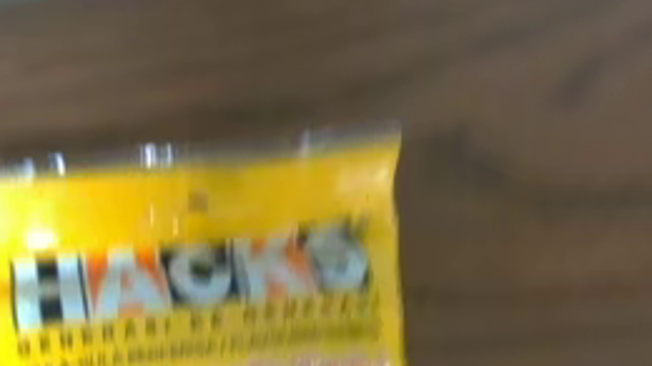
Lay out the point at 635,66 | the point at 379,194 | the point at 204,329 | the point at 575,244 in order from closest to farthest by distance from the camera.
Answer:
the point at 204,329 → the point at 379,194 → the point at 575,244 → the point at 635,66

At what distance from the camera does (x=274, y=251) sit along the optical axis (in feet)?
0.663

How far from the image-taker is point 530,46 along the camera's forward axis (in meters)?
0.268

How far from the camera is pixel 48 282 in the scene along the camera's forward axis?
186 mm

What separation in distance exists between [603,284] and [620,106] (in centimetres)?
5.7

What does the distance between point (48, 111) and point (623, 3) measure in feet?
0.594

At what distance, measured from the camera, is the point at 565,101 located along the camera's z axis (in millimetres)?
264

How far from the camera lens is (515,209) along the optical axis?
0.819 feet

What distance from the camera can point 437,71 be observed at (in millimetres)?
258

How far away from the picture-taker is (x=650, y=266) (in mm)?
253

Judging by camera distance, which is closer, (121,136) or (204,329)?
(204,329)

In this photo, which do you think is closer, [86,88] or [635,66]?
[86,88]

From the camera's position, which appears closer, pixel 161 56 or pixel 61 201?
pixel 61 201

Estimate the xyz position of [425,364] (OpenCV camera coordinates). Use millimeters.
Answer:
(27, 51, 229)

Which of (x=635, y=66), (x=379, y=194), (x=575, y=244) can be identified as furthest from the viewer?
(x=635, y=66)

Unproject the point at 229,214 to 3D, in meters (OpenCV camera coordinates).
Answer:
(-0.024, 0.008, 0.202)

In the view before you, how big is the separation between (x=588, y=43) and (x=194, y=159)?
0.421 feet

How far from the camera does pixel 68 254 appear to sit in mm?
189

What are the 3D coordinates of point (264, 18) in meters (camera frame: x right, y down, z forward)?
(-0.019, -0.049, 0.251)

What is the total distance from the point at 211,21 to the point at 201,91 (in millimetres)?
23

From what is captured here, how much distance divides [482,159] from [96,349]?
0.129m

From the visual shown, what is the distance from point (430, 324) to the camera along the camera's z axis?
0.233 meters
